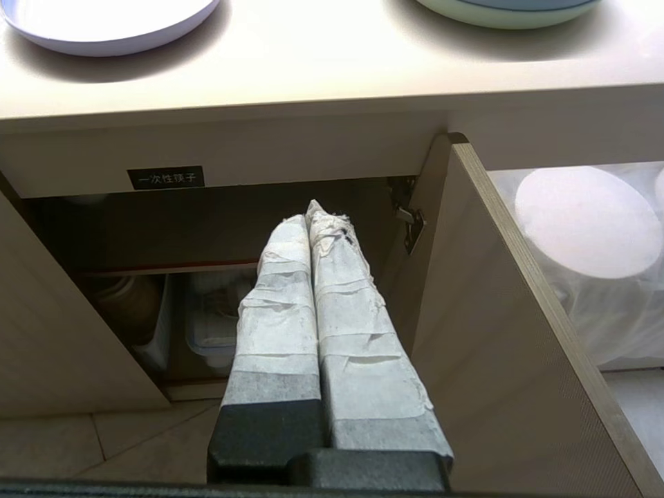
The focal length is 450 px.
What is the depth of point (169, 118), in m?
0.34
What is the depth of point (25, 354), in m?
0.72
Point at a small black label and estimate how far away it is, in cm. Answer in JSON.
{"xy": [167, 178], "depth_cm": 42.2}
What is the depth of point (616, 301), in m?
0.77
